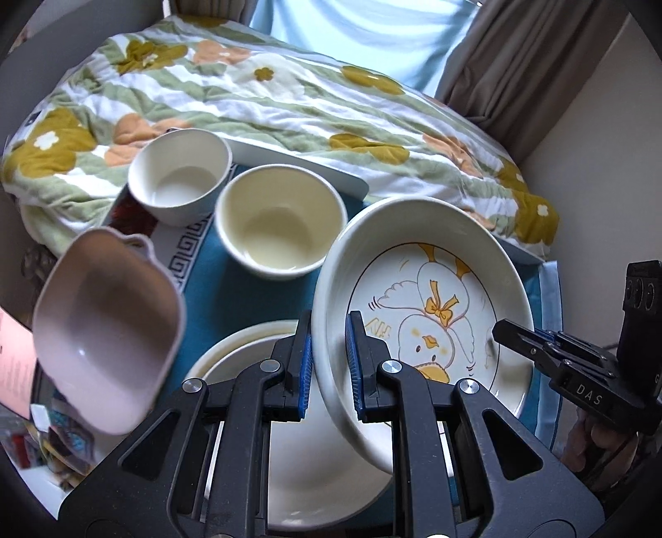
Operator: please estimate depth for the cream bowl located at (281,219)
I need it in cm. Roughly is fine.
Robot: 26 cm
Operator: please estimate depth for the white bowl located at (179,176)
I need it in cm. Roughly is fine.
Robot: 25 cm
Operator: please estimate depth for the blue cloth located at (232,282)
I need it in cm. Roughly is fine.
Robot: 23 cm
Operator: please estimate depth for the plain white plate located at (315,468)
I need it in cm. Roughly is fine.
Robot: 16 cm
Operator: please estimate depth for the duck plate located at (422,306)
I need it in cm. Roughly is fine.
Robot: 16 cm
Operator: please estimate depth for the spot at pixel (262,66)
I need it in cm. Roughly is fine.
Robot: 66 cm
